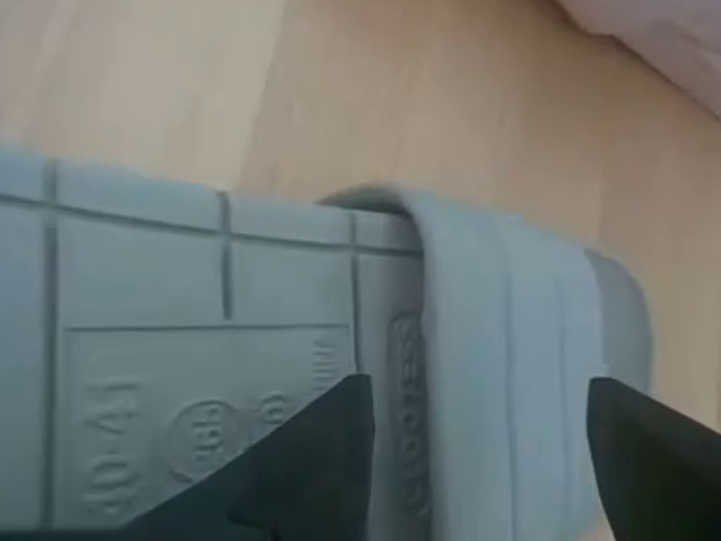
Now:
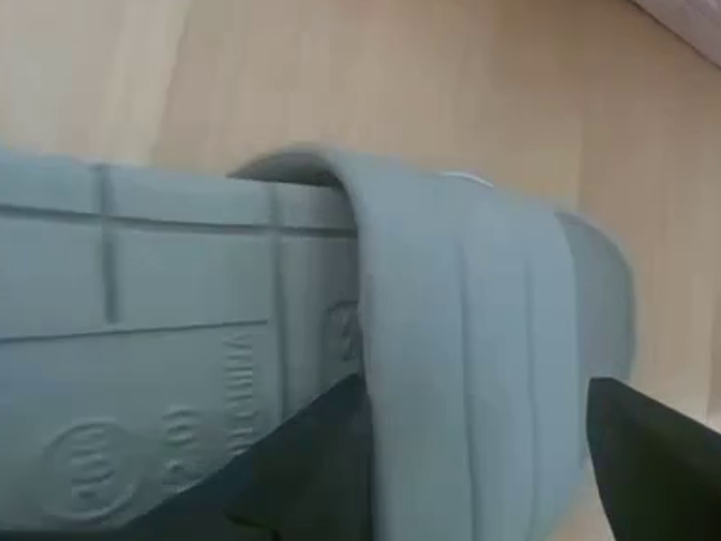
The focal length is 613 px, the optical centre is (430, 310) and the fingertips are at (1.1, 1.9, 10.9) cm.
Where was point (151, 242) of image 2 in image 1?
[259, 255]
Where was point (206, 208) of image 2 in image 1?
[302, 229]
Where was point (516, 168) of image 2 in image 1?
[545, 208]
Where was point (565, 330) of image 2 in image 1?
[598, 350]
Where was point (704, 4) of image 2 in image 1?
[713, 68]
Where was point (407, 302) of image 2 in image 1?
[463, 318]
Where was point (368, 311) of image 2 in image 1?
[430, 324]
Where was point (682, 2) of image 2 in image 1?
[692, 66]
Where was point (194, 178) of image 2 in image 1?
[293, 204]
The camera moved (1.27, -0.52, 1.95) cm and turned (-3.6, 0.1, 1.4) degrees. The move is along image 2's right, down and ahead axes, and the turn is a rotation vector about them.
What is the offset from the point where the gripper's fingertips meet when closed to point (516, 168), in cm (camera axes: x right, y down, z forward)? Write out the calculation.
In image 1: (545, 208)
Lens distortion: small
With the camera's turn undone = (545, 208) rotated by (3.6, -0.1, -1.4) degrees = (542, 165)
Parallax in x = 542 - 516 = 26 px
Pixels from centre = 542 - 430 = 112 px
Depth = (focal length × move right - pixels from centre × move ahead) / parallax = (613 × 1.27 - 112 × 1.95) / 26 = (778.51 - 218.4) / 26 = 560.11 / 26 = 21.5 cm
Right of the camera = (x - centre x) × depth / focal length = (516 - 430) × 21.5 / 613 = 3.0 cm
Down from the camera = (y - centre y) × depth / focal length = (168 - 310) × 21.5 / 613 = -5.0 cm
Offset = (right, down, depth) - fingertips = (3.0, -5.0, 21.5) - (1.1, 1.9, 10.9) = (1.9, -6.9, 10.6) cm
Would closing now pinch that exact spot? no
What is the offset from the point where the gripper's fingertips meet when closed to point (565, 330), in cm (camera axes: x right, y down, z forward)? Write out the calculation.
In image 1: (598, 350)
Lens distortion: small
With the camera's turn undone = (598, 350) rotated by (3.6, -0.1, -1.4) degrees = (597, 307)
Parallax in x = 597 - 565 = 32 px
Pixels from centre = 597 - 430 = 167 px
Depth = (focal length × move right - pixels from centre × move ahead) / parallax = (613 × 1.27 - 167 × 1.95) / 32 = (778.51 - 325.65) / 32 = 452.86 / 32 = 14.2 cm
Right of the camera = (x - centre x) × depth / focal length = (565 - 430) × 14.2 / 613 = 3.1 cm
Down from the camera = (y - centre y) × depth / focal length = (330 - 310) × 14.2 / 613 = 0.5 cm
Offset = (right, down, depth) - fingertips = (3.1, 0.5, 14.2) - (1.1, 1.9, 10.9) = (2.0, -1.4, 3.3) cm
Would closing now pinch that exact spot? no
